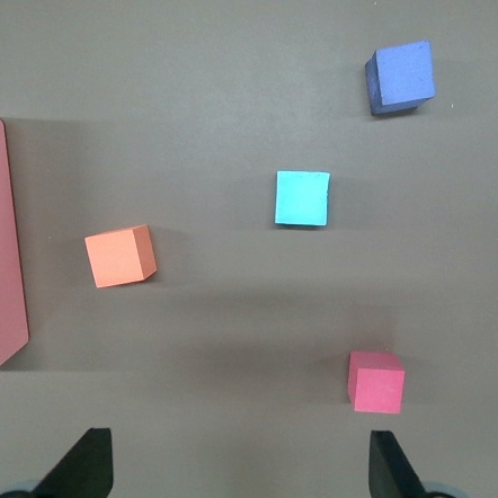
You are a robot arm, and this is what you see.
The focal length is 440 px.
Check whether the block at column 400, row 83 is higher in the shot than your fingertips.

Yes.

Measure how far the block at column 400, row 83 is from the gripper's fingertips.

The block at column 400, row 83 is 43.5 centimeters away.

